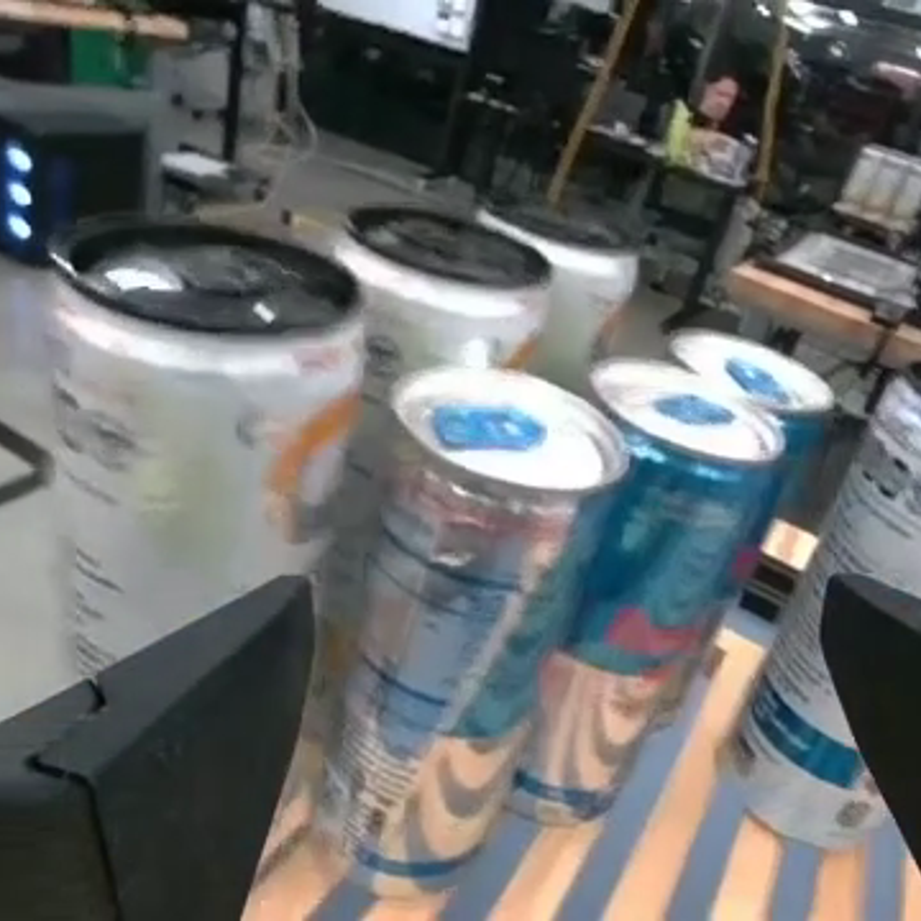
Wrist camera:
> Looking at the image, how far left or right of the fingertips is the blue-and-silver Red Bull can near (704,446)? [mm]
right 40 millimetres
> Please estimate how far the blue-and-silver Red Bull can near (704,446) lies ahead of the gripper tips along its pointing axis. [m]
0.093 metres
